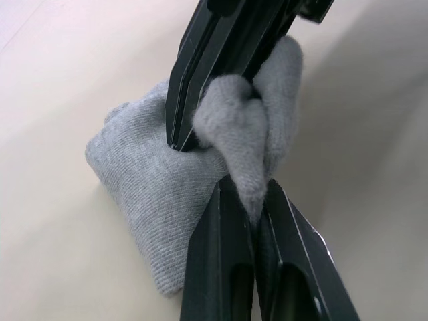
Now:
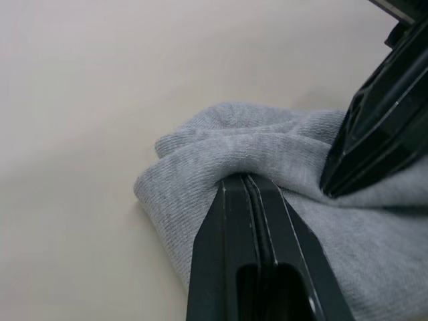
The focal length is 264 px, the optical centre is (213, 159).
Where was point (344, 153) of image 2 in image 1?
moved
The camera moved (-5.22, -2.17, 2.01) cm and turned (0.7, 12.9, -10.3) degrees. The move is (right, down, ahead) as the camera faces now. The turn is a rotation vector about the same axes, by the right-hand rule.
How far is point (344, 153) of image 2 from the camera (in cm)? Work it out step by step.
Same point in image 1: it moved, so can't triangulate
Estimated depth ≈ 9.2 cm
